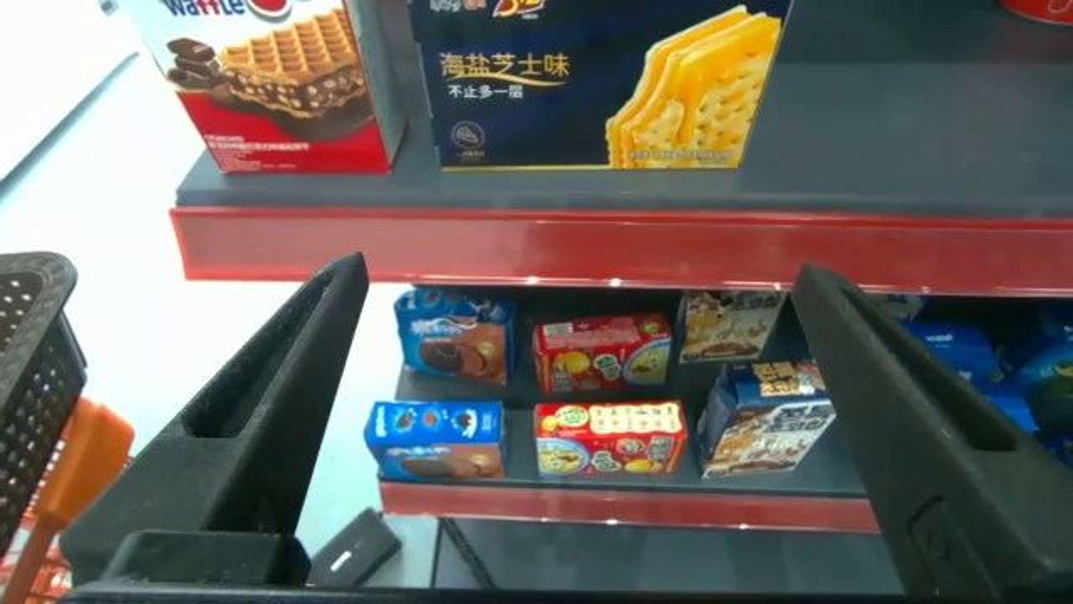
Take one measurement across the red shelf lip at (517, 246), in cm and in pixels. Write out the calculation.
Real size ≈ 43.7 cm
Endpoints: (179, 240), (1059, 256)
Size in the image = √((1059 - 179)² + (256 - 240)²) = 880 px
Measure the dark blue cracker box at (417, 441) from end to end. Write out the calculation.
Real size ≈ 12.5 cm
Endpoints: (366, 441), (502, 441)
Size in the image = 502 - 366 = 136 px
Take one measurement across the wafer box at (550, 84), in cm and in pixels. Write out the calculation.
Real size ≈ 14.9 cm
Endpoints: (428, 84), (765, 84)
Size in the image = 765 - 428 = 337 px
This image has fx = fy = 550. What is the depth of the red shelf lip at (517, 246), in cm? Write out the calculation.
Distance from the camera = focal length · real size / size in the image = 550 · 43.7 / 880 = 27.3 cm
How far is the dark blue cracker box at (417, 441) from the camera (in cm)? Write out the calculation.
Distance from the camera = focal length · real size / size in the image = 550 · 12.5 / 136 = 50.6 cm
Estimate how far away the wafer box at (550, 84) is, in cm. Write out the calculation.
Distance from the camera = focal length · real size / size in the image = 550 · 14.9 / 337 = 24.3 cm
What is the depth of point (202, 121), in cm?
25.6
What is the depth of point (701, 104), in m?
0.25
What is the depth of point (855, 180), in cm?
26.7
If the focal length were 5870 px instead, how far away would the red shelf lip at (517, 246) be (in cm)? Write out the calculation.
Distance from the camera = focal length · real size / size in the image = 5870 · 43.7 / 880 = 291.5 cm
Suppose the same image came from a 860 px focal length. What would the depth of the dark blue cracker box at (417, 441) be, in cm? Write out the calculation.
Distance from the camera = focal length · real size / size in the image = 860 · 12.5 / 136 = 79.0 cm
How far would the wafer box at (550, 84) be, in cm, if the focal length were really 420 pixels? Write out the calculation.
Distance from the camera = focal length · real size / size in the image = 420 · 14.9 / 337 = 18.6 cm
